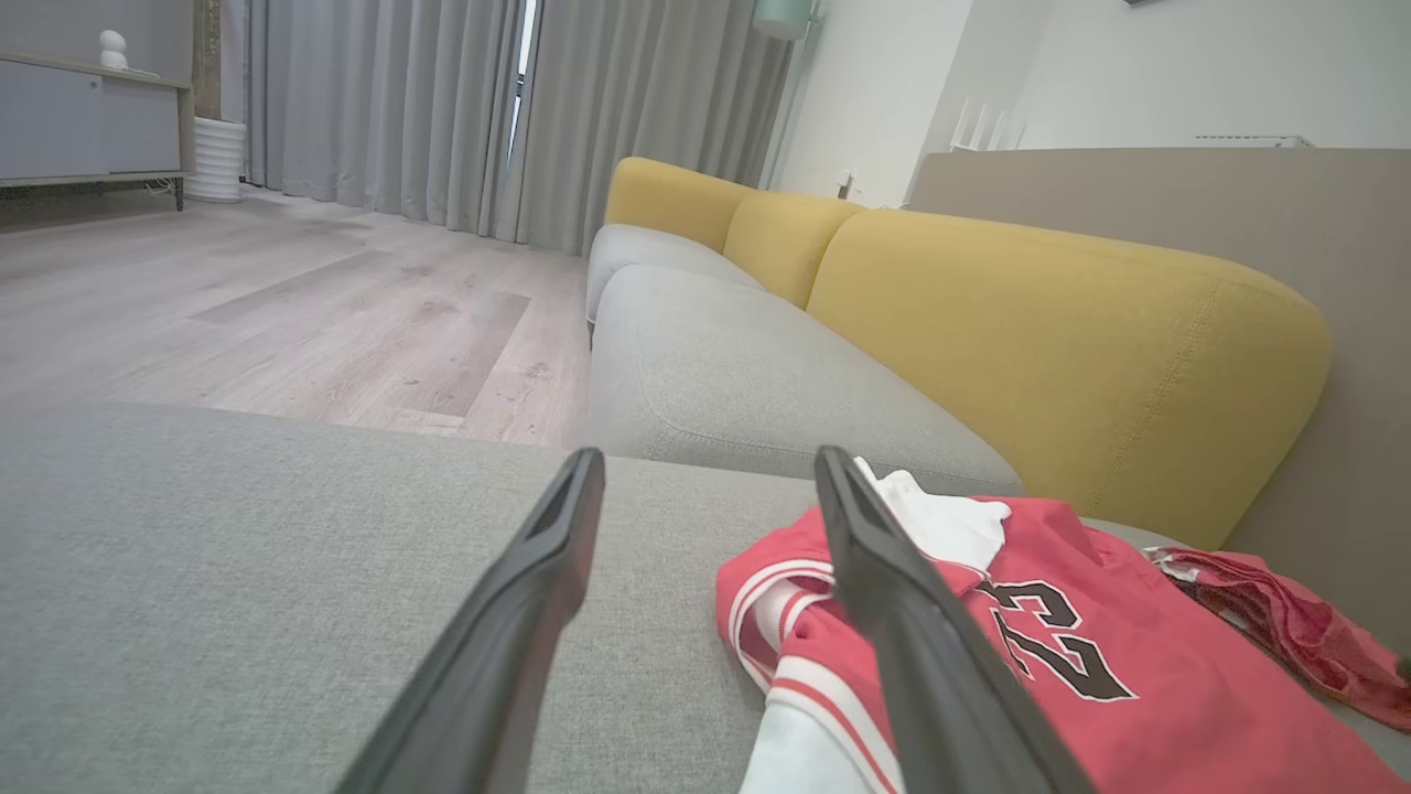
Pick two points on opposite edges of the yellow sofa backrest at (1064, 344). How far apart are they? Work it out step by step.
Actual size ≈ 39.7 cm
Opposite edges: (1026, 486), (1094, 238)
Size in the image = sqrt((1094 - 1026)^2 + (486 - 238)^2) = 257 px
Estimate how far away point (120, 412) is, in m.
0.32
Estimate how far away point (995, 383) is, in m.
0.88
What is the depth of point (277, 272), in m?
1.69
